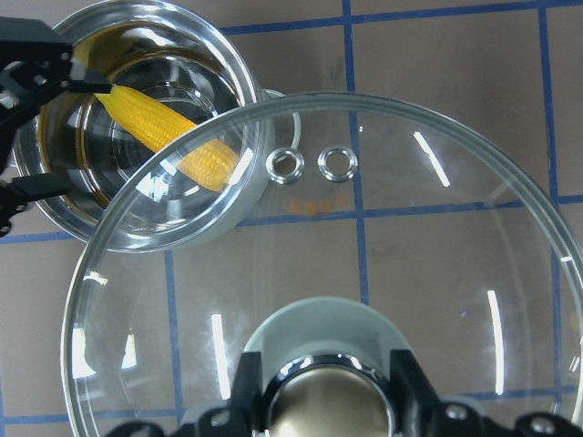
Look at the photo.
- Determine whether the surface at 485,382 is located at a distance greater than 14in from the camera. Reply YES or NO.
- YES.
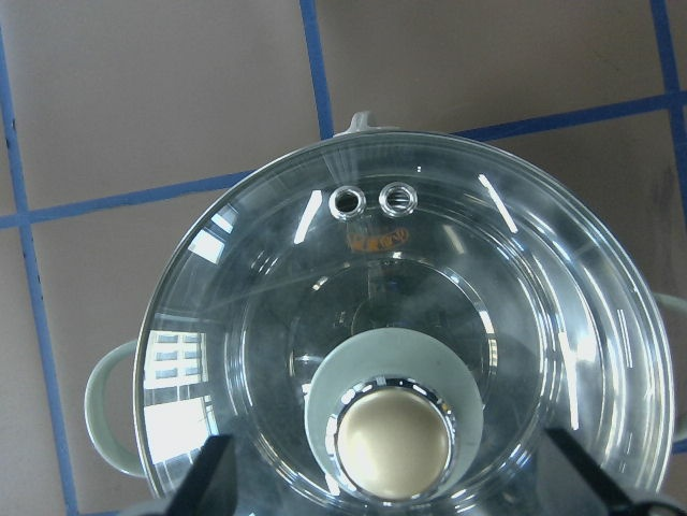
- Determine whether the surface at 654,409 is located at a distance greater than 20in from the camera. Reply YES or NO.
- NO.
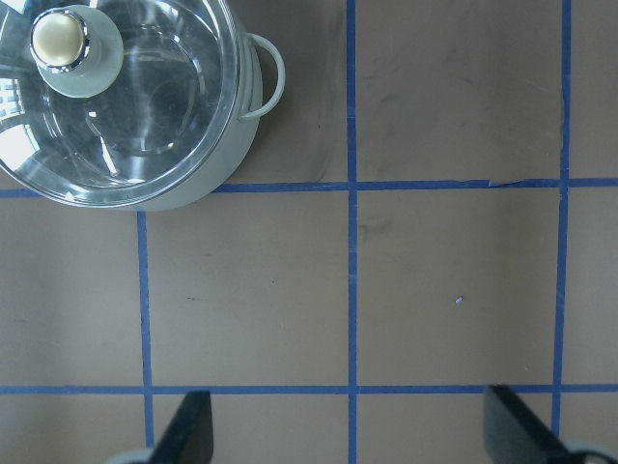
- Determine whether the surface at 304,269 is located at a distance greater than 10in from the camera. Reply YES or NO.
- YES.
